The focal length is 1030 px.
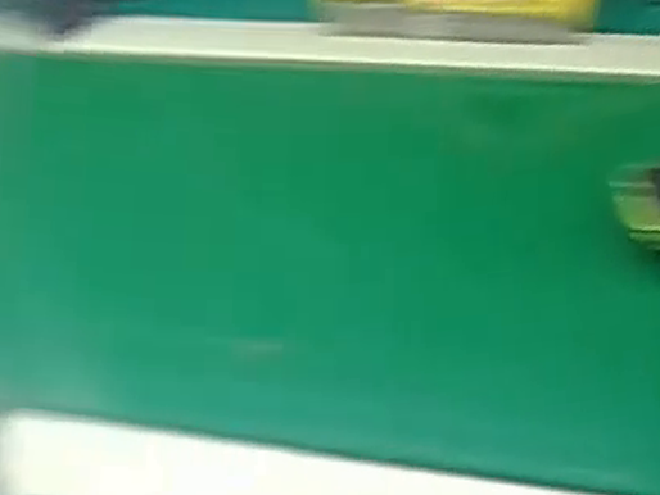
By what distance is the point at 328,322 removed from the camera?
71.7 cm

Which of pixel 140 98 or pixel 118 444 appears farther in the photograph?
pixel 140 98

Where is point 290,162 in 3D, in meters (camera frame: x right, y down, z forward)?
(-0.028, -0.061, 0.734)

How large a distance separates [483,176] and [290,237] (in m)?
0.14

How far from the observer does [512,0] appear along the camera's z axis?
644mm

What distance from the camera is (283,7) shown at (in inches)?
28.55

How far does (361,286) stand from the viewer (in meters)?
0.72

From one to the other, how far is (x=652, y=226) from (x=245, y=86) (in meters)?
0.34

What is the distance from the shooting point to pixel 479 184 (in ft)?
2.33

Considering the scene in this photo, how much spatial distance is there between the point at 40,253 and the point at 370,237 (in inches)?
8.86

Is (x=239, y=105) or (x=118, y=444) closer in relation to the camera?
(x=118, y=444)

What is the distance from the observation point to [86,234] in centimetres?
70.9

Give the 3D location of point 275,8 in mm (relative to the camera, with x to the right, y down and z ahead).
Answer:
(-38, -168, 725)

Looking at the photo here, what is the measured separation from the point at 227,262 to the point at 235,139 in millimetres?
88

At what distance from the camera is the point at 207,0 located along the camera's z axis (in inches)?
29.29

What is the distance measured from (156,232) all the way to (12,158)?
0.11 metres

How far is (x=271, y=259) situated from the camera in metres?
0.73

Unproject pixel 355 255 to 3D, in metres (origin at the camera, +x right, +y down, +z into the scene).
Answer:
(0.018, 0.006, 0.723)

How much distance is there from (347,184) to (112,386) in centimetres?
21.5

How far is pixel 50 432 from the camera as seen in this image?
0.46 m

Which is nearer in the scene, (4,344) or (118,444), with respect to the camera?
(118,444)
